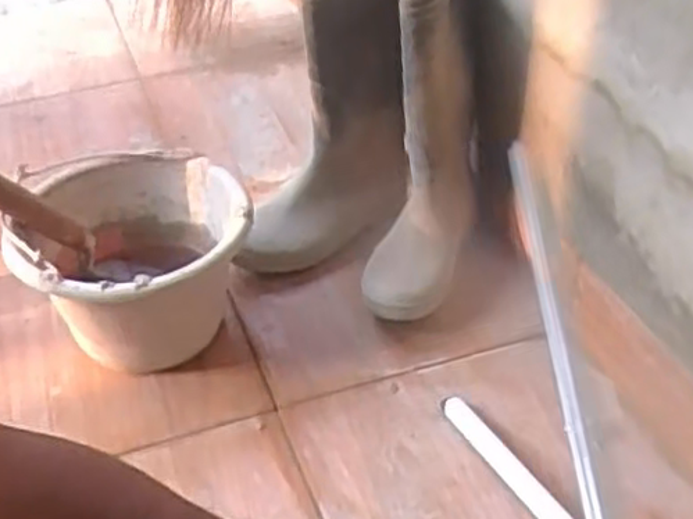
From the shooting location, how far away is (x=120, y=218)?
41.93 inches

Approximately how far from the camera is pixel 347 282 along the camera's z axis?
3.554ft

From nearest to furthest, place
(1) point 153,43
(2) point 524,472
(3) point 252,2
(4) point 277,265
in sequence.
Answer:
1. (2) point 524,472
2. (4) point 277,265
3. (1) point 153,43
4. (3) point 252,2

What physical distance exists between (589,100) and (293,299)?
39.9 cm

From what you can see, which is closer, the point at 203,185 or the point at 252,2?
the point at 203,185

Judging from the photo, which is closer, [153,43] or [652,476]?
[652,476]

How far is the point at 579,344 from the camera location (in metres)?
0.987

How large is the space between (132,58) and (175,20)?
0.335 feet

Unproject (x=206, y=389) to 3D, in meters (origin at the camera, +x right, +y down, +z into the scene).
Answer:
(-0.150, 0.138, 0.984)

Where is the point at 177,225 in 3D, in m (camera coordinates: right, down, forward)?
(-0.197, -0.040, 1.074)

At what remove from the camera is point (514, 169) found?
89.4 cm

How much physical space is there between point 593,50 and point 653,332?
26.9 cm

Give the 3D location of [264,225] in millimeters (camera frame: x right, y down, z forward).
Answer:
(-97, -40, 1090)

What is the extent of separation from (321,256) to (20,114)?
644 mm

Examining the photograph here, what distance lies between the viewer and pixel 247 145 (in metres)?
1.332

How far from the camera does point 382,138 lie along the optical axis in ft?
3.511

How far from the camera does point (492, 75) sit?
3.326 feet

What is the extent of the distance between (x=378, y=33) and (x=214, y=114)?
0.521m

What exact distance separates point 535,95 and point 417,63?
0.126m

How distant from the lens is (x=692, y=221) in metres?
0.792

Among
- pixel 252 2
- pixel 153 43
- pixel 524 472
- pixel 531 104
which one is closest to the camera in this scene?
pixel 524 472

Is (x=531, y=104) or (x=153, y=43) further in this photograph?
(x=153, y=43)

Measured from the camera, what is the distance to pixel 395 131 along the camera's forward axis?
1070mm
